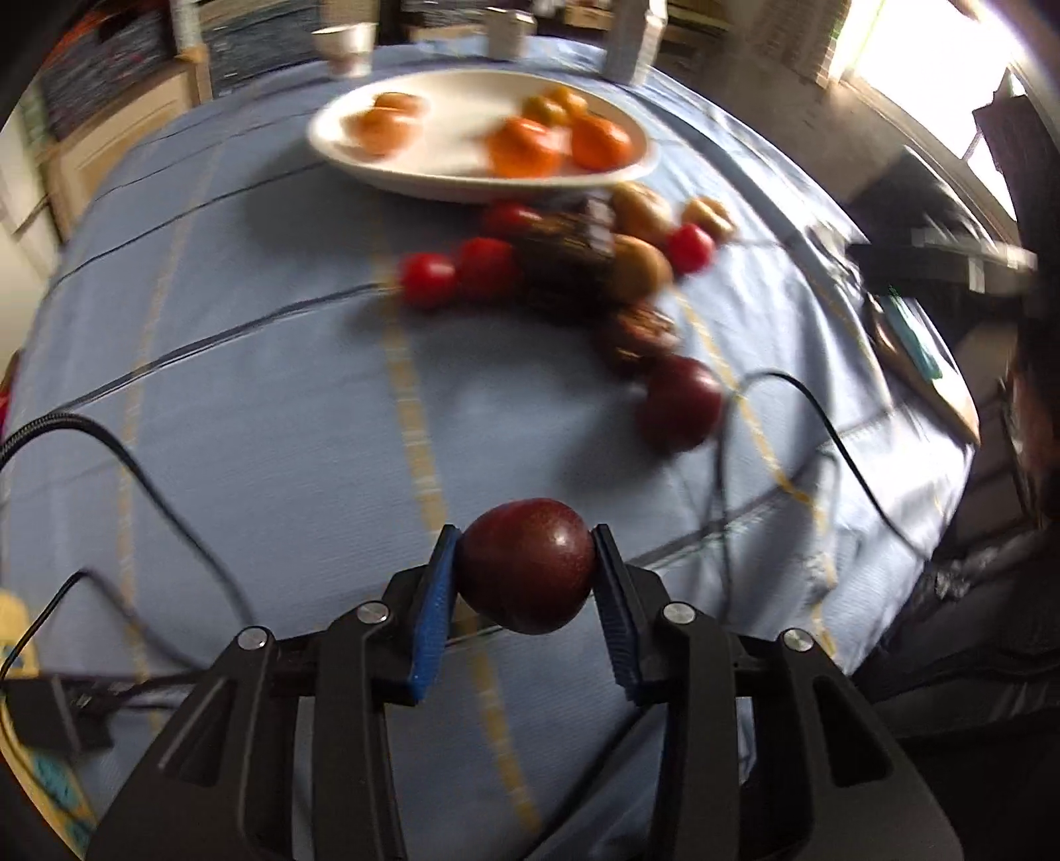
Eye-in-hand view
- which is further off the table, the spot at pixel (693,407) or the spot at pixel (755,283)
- Of the spot at pixel (693,407) and the spot at pixel (755,283), the spot at pixel (693,407) is higher.
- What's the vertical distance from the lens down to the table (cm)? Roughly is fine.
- The camera is 15 cm above the table.
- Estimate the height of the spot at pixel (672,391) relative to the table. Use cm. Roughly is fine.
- The spot at pixel (672,391) is 3 cm above the table.
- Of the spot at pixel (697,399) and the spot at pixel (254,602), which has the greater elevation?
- The one that's higher is the spot at pixel (697,399).
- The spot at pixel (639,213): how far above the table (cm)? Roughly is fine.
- The spot at pixel (639,213) is 3 cm above the table.
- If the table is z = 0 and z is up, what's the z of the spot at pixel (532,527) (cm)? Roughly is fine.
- Relative to the table, the height of the spot at pixel (532,527) is 5 cm.
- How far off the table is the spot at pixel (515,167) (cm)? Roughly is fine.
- The spot at pixel (515,167) is 3 cm above the table.
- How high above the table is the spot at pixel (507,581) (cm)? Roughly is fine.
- The spot at pixel (507,581) is 5 cm above the table.
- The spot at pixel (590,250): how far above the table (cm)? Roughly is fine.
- Relative to the table, the height of the spot at pixel (590,250) is 4 cm.
